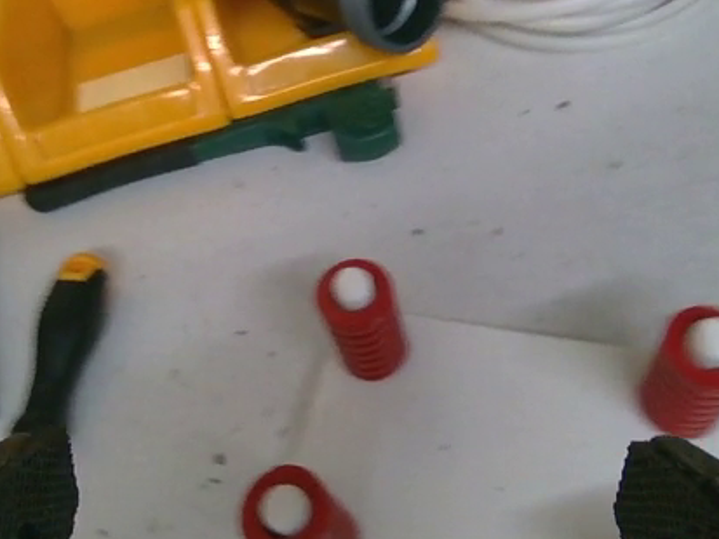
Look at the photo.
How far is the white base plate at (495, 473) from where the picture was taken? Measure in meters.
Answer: The depth is 0.260 meters.
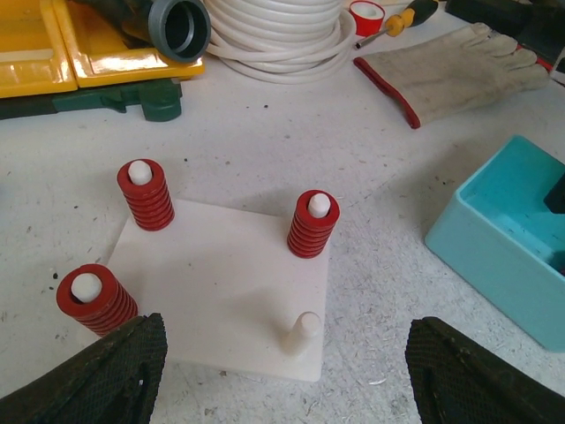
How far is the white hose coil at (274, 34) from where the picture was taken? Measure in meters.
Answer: The depth is 0.360 meters.
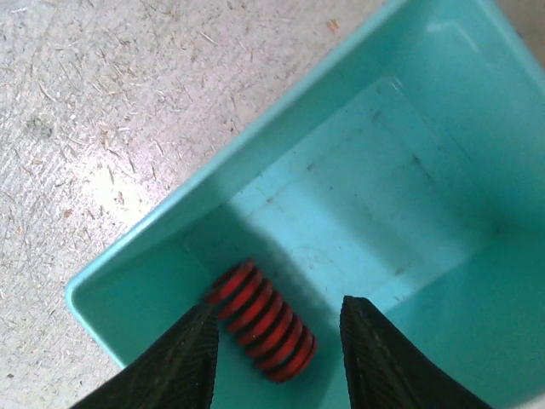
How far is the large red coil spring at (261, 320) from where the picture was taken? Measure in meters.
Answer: The depth is 0.141 meters.
